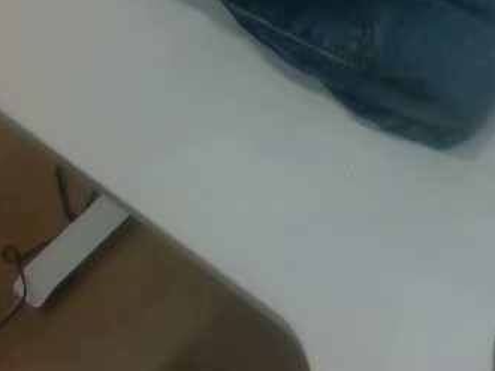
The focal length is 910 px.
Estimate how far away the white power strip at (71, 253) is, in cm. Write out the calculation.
Actual span ≈ 5.9 cm
Edges: (56, 237), (81, 263)
Apparent span = √((81 − 56)² + (263 − 237)²) = 36 px
Distance = focal length × actual span ÷ apparent span = 910 × 5.9 ÷ 36 = 149.1 cm
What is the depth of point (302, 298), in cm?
43.2
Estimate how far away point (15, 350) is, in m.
1.419
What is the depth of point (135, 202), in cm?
46.7
